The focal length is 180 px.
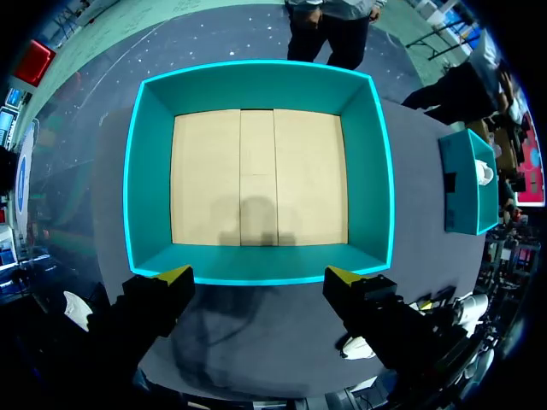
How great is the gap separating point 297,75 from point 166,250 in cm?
36.4

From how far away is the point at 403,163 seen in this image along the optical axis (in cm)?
34.8

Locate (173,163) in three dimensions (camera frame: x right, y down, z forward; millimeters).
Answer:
(-188, -82, 324)

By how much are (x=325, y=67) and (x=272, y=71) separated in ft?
0.261

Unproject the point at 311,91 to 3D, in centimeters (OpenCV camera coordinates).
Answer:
(7.7, -19.6, 26.4)

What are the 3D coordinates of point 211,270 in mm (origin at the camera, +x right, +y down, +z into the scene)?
(-74, 87, 221)

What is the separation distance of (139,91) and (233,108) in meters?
0.188

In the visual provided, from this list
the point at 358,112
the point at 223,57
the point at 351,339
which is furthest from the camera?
the point at 223,57

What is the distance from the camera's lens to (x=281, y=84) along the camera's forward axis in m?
0.250

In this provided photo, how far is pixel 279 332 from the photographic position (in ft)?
1.123

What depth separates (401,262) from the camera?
0.353 meters

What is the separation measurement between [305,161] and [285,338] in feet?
1.326

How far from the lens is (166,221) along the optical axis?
306 millimetres

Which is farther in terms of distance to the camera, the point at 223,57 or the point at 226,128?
the point at 223,57

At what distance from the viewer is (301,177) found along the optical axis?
0.334 meters

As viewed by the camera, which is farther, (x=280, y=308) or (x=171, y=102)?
(x=280, y=308)

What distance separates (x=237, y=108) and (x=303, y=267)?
0.313m

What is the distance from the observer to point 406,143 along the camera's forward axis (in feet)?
1.142

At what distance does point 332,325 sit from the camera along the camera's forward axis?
34.7 centimetres

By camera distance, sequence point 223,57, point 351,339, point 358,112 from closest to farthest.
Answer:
point 358,112
point 351,339
point 223,57

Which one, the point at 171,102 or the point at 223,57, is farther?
the point at 223,57

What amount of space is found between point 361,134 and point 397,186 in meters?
0.187

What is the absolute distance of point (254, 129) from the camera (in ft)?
1.079
